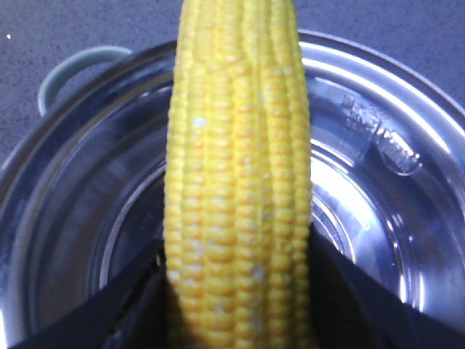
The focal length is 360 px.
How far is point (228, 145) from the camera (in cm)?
9.6
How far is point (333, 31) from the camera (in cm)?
39.6
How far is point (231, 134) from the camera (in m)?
0.097
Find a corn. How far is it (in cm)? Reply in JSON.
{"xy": [237, 189], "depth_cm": 9.4}
